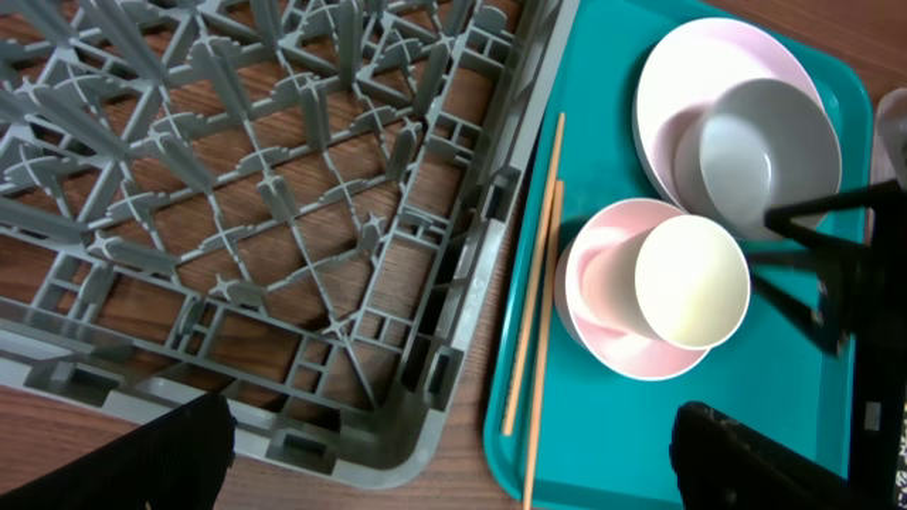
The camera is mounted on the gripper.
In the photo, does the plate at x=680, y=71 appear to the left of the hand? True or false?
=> False.
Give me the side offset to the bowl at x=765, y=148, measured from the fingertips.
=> Right: 25.7 cm.
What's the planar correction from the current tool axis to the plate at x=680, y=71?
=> Right: 18.6 cm and up: 4.3 cm.
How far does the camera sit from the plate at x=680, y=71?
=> 37.6 cm.
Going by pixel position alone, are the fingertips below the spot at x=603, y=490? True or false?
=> False.
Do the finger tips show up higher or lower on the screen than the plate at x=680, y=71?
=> Lower.
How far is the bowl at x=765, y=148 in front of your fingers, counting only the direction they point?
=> 30.8 cm.
